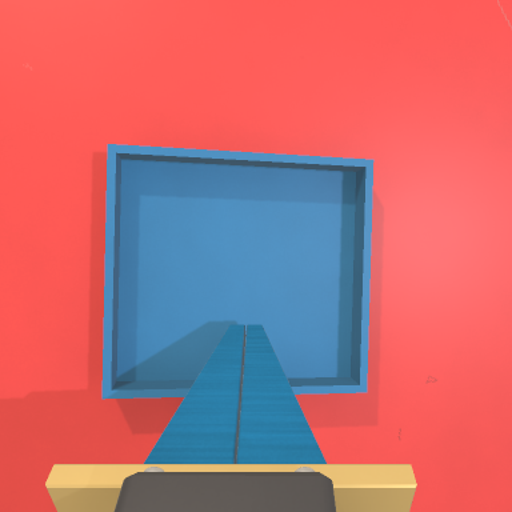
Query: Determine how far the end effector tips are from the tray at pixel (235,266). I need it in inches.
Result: 1.0 in
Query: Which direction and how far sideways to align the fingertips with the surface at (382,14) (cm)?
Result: Right 5.5 cm
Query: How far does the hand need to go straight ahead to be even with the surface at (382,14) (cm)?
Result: 8.6 cm
